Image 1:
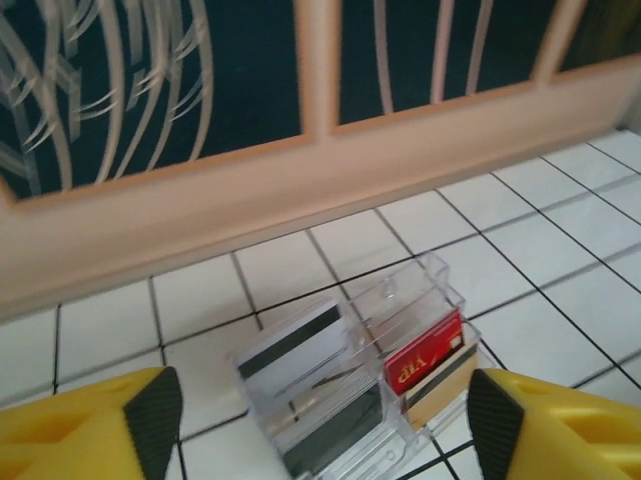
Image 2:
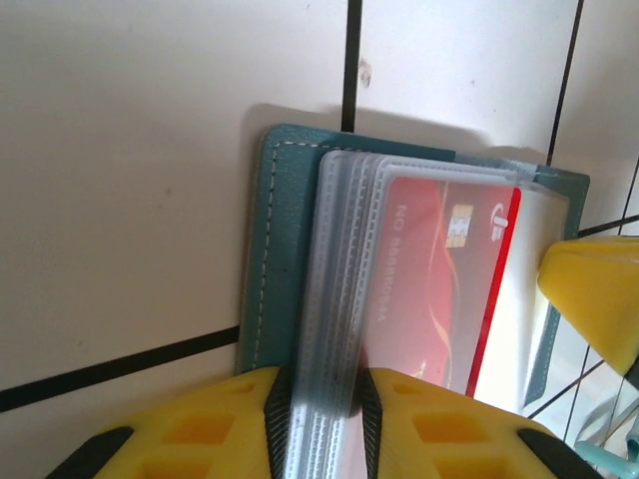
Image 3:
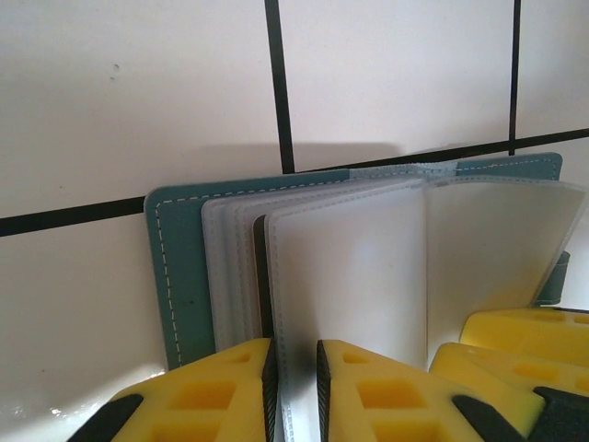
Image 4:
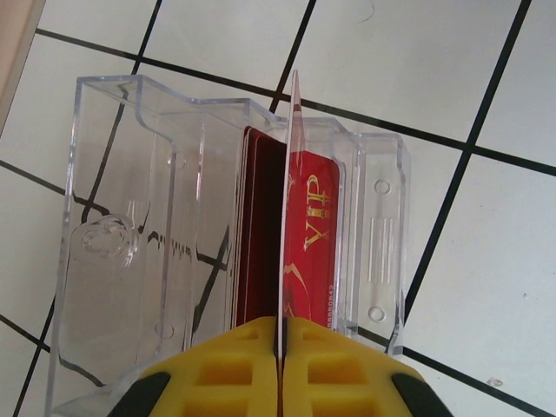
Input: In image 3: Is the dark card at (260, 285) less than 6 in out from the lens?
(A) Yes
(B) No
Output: A
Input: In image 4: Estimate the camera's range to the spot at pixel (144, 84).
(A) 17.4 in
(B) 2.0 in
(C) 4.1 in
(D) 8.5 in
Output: D
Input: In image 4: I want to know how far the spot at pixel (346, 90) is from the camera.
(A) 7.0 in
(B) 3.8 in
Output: A
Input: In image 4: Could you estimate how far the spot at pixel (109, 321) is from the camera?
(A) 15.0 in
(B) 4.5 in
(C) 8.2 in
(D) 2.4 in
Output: C
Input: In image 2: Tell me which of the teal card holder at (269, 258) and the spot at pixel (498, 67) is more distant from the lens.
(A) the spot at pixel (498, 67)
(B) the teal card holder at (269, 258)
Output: A
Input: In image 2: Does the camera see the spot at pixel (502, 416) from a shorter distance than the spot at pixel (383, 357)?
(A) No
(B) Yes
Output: B
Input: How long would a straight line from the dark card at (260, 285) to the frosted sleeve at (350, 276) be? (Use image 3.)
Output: 1.0 in.
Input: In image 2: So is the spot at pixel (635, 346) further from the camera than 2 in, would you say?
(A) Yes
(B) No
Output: A
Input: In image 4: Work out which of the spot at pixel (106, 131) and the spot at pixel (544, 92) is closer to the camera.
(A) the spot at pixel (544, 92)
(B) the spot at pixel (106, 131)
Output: A
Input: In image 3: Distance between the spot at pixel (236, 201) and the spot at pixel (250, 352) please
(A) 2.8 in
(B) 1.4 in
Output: B
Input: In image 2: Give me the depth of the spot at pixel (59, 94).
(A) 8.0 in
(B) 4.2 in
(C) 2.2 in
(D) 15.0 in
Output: C
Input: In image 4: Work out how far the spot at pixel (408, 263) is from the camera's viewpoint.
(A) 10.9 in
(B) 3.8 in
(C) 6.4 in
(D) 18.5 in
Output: C
